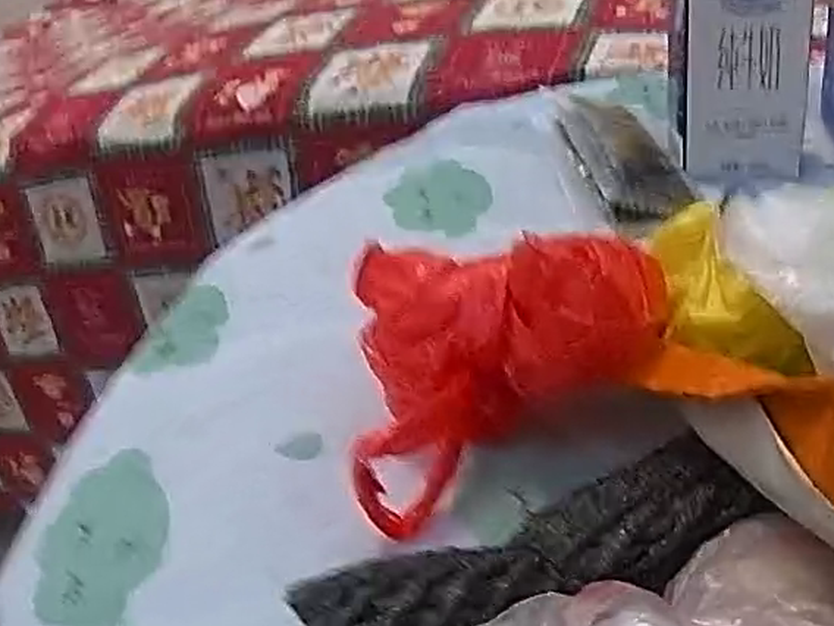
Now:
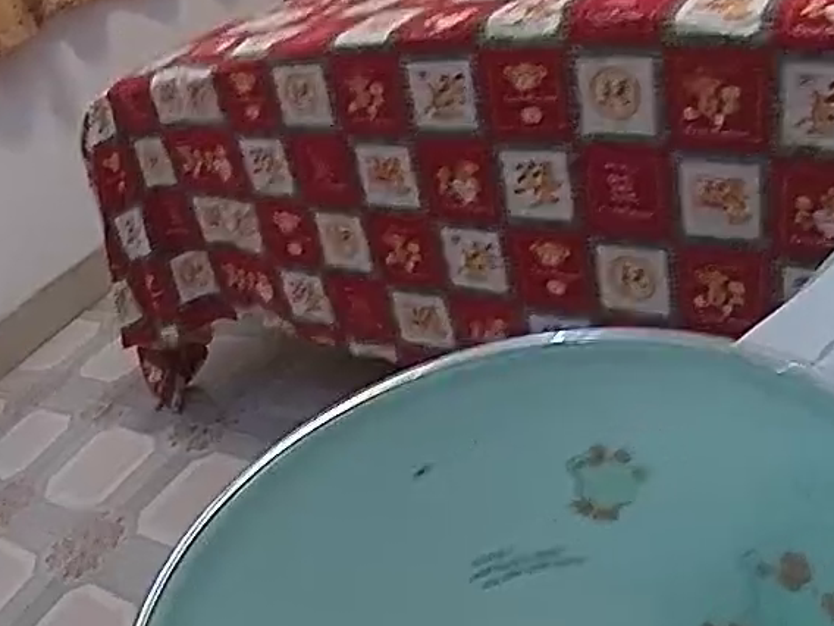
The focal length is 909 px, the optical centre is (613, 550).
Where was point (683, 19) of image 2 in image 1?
[107, 132]
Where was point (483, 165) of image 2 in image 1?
out of view
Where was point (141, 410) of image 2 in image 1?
out of view
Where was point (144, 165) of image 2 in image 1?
out of view
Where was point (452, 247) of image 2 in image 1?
out of view
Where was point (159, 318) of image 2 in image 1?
out of view
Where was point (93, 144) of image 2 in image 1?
out of view
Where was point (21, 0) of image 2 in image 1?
out of view
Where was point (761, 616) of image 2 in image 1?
out of view
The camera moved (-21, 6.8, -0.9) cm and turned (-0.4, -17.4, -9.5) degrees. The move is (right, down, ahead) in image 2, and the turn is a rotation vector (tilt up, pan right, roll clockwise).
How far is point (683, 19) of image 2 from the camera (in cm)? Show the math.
In image 1: (107, 132)
Lens distortion: too large to triangulate
Depth by eye ≈ 67.1 cm
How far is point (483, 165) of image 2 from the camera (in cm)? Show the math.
In image 1: out of view, so can't triangulate
Depth by eye ≈ 86.6 cm
